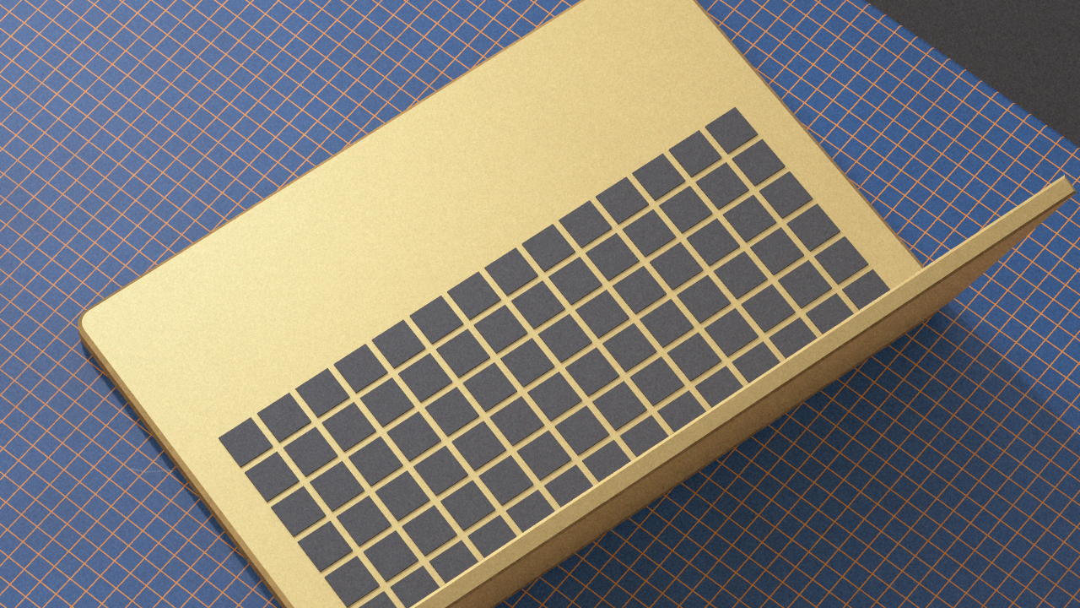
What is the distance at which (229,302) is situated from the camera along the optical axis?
6.152 feet

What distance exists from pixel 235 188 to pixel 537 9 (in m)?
0.154

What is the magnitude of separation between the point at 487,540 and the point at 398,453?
53mm

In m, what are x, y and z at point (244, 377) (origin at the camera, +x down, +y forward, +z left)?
(0.030, 1.860, 0.121)

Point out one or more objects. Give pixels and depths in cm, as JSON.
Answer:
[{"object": "laptop", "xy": [517, 313], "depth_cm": 187.2}]

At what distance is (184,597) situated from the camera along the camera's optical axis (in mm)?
1829

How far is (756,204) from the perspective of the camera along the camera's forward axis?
189.4 cm

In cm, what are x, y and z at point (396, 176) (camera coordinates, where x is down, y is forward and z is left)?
(-5.3, 190.2, 6.0)

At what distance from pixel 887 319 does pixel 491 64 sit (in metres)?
0.301

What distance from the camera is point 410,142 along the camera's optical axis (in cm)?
190.9

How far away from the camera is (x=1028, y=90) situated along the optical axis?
107.64 inches

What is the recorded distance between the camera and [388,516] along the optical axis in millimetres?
1831

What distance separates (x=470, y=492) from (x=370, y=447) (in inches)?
1.79

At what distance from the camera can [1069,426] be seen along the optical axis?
1862 mm

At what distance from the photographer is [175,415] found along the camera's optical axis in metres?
1.852
